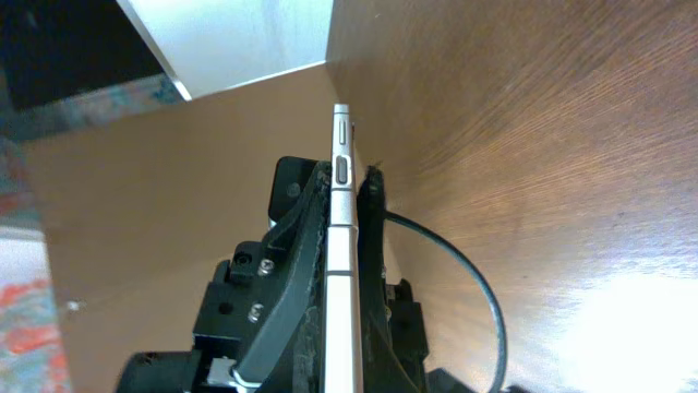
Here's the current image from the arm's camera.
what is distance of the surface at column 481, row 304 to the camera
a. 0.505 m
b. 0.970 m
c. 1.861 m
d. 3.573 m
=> a
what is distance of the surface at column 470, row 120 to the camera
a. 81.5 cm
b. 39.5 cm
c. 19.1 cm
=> b
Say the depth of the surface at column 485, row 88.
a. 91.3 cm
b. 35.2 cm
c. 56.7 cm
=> b
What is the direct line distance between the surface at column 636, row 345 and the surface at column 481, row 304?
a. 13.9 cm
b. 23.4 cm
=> b
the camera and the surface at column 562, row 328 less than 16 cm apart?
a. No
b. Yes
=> a
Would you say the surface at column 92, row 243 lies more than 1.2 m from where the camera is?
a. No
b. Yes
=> a
